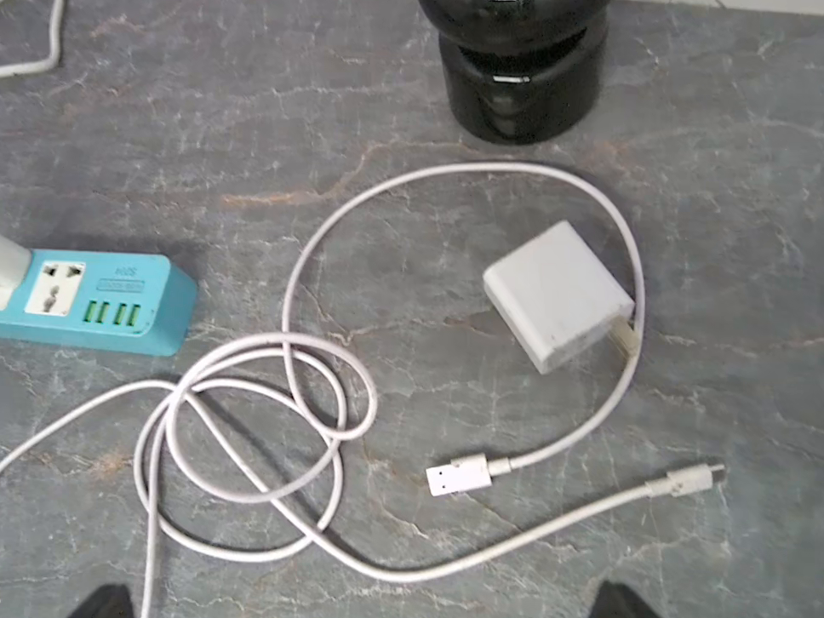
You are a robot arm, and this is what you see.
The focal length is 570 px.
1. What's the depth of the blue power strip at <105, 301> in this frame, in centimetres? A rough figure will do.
33 cm
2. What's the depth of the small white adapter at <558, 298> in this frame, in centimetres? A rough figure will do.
26 cm
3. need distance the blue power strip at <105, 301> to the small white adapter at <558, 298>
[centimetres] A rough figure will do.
25 cm
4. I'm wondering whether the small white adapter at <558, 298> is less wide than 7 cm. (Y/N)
Y
